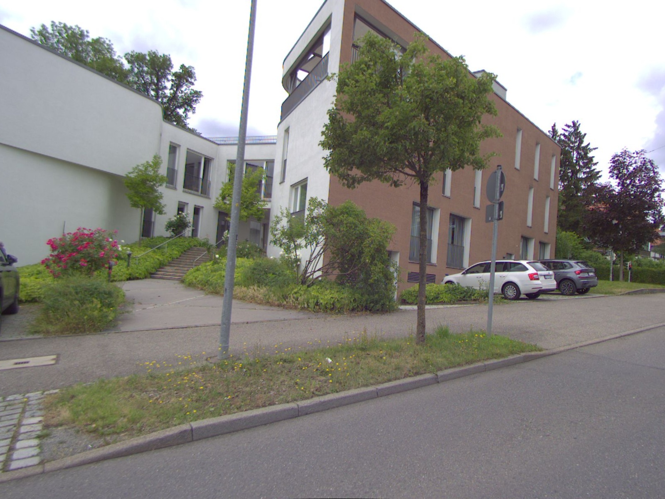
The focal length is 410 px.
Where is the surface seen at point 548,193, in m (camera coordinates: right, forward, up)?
(15.98, 29.86, 4.00)

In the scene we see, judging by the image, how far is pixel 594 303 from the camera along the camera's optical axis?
13638 millimetres

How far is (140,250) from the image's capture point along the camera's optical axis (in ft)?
60.7

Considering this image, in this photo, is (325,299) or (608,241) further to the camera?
(608,241)

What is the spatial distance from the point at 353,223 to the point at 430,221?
984cm

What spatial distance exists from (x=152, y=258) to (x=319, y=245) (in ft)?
31.6

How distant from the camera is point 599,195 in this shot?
25.0m

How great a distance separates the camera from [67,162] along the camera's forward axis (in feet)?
58.5

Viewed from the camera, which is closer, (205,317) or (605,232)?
(205,317)

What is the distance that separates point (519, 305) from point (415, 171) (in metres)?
8.49

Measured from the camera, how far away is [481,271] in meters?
15.8

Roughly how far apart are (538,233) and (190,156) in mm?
24636

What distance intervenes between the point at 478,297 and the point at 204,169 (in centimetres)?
2049

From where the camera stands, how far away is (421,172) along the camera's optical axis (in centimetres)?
593

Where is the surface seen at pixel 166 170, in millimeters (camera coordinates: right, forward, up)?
(-9938, 24722, 4540)

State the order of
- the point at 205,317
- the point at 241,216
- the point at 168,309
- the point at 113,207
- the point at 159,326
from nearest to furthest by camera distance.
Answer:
1. the point at 159,326
2. the point at 205,317
3. the point at 168,309
4. the point at 241,216
5. the point at 113,207

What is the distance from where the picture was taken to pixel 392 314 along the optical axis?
10.1 metres

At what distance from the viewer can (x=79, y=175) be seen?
18336mm

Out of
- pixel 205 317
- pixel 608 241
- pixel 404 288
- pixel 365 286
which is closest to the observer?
pixel 205 317

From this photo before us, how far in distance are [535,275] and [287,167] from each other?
37.3ft

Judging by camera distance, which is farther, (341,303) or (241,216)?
(241,216)

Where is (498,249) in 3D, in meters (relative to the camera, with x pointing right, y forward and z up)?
(10.00, 24.34, 0.01)

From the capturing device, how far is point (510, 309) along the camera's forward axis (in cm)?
1149
